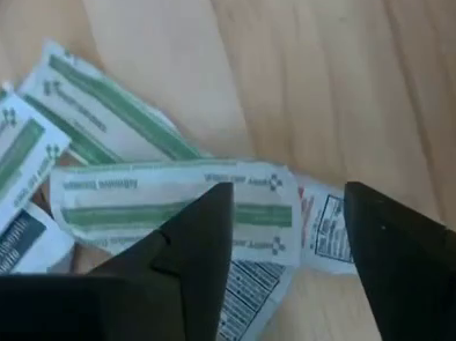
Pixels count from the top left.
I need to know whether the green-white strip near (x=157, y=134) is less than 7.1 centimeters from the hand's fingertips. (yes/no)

yes

